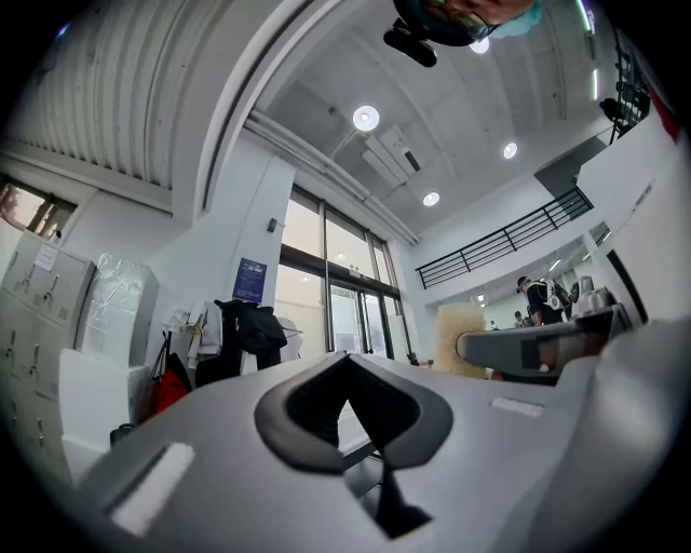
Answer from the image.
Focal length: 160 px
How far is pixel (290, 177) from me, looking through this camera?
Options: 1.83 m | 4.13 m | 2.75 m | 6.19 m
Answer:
2.75 m
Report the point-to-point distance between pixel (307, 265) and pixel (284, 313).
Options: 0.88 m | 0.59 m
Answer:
0.88 m
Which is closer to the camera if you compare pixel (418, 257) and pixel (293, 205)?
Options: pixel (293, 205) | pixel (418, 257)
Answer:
pixel (293, 205)
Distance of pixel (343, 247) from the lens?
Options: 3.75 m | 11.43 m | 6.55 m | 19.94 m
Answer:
3.75 m
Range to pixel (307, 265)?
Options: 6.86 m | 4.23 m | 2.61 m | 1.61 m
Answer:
2.61 m
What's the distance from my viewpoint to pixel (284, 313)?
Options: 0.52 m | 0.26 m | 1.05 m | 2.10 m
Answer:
2.10 m
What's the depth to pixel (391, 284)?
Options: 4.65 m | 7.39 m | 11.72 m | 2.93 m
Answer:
4.65 m
